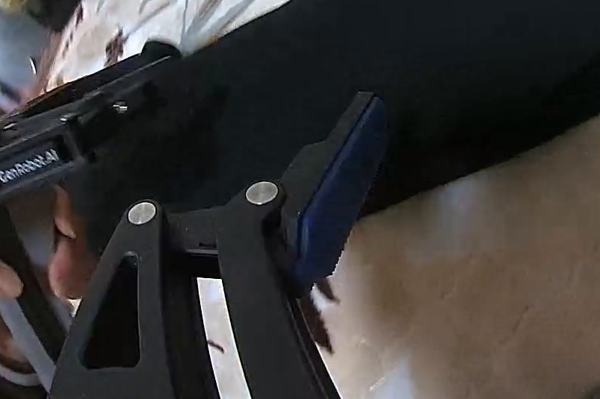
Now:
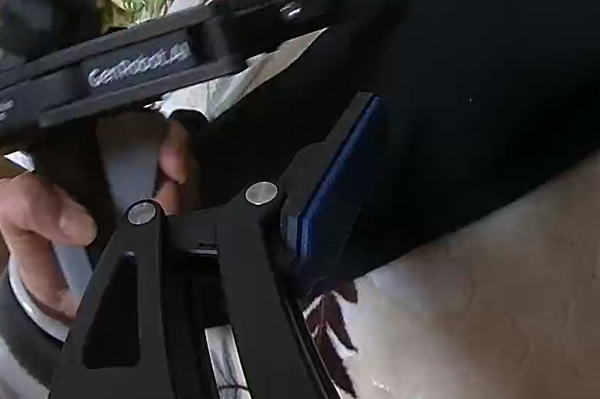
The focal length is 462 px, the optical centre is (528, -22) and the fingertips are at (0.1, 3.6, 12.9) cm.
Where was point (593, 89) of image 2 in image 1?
out of view
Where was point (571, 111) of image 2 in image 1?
[598, 64]
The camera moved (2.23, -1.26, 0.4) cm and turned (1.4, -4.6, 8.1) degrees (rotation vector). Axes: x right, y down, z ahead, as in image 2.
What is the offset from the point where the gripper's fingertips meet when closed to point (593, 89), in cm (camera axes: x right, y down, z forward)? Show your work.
In image 1: out of view, so can't triangulate
Depth by eye ≈ 12.7 cm
Right of the camera = (x - centre x) × depth / focal length = (593 - 528) × 12.7 / 462 = 1.8 cm
Down from the camera = (y - centre y) × depth / focal length = (89 - (-22)) × 12.7 / 462 = 3.1 cm
Offset = (right, down, depth) - fingertips = (1.8, 3.1, 12.7) - (0.1, 3.6, 12.9) = (1.7, -0.5, -0.2) cm
Between the fingers? yes
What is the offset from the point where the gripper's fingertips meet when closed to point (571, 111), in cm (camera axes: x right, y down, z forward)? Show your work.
In image 1: (598, 64)
Lens distortion: small
Corrected for the turn = (598, 64) rotated by (-1.4, 4.6, -8.1) degrees = (649, 64)
Parallax in x = 649 - 571 = 78 px
Pixels from centre = 649 - 528 = 121 px
Depth = (focal length × move right - pixels from centre × move ahead) / parallax = (462 × 2.23 - 121 × 0.4) / 78 = (1030.26 - 48.4) / 78 = 981.86 / 78 = 12.6 cm
Right of the camera ≈ 1.2 cm
Down from the camera ≈ 3.8 cm
Offset = (right, down, depth) - fingertips = (1.2, 3.8, 12.6) - (0.1, 3.6, 12.9) = (1.1, 0.2, -0.3) cm
Between the fingers? yes
